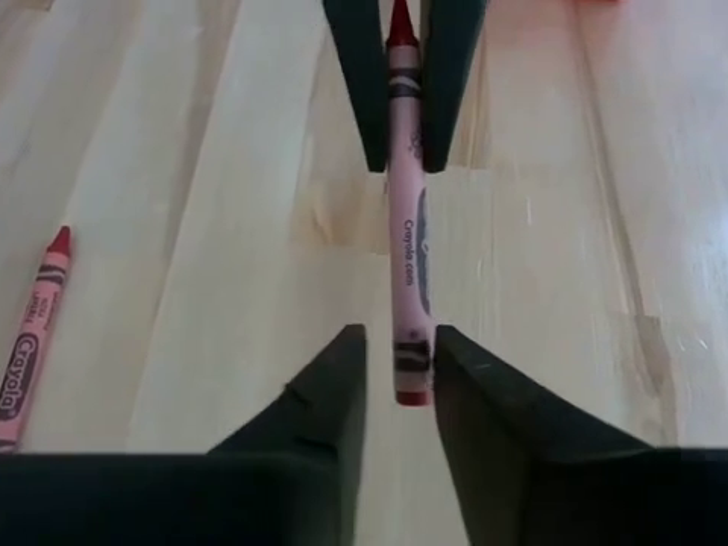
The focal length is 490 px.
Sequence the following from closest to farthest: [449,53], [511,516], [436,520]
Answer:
[511,516] → [449,53] → [436,520]

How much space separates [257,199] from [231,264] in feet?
0.10

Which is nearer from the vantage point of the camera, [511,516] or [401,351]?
[511,516]

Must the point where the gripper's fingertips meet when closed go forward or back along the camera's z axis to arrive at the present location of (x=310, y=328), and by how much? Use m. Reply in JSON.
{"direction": "forward", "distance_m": 0.074}

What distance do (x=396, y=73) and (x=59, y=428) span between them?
0.15m

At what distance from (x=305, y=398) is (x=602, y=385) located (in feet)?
0.50

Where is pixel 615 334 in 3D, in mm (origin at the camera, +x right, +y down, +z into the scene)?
(99, 24, 195)

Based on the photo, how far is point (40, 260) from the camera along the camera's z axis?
0.18 metres

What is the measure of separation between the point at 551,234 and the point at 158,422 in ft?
0.56

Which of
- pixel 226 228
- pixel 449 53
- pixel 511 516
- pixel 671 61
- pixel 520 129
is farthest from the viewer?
pixel 671 61

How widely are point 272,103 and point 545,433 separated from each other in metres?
0.20

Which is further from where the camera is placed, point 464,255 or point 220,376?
point 464,255

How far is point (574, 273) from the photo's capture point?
0.671 ft

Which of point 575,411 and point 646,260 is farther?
point 646,260

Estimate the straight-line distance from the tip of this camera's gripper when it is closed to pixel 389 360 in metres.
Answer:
0.07

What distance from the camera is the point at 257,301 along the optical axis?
0.19m

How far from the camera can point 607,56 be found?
0.865ft

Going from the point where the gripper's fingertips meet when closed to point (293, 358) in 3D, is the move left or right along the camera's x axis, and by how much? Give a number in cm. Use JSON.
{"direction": "left", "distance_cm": 3.5}

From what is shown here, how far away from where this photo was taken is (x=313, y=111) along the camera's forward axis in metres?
0.23

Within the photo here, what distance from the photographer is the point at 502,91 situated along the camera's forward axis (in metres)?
0.24

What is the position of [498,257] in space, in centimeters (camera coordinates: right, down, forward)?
(5.5, -0.7, 20.4)

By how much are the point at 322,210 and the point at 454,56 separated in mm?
113

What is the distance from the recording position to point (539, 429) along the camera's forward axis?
6.4 cm

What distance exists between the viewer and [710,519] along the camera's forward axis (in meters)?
0.04

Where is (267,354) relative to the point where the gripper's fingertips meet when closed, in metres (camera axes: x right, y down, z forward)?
(-0.045, 0.011, 0.068)

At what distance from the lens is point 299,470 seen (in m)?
0.04

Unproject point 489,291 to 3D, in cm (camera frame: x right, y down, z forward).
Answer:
(5.0, 0.8, 19.7)
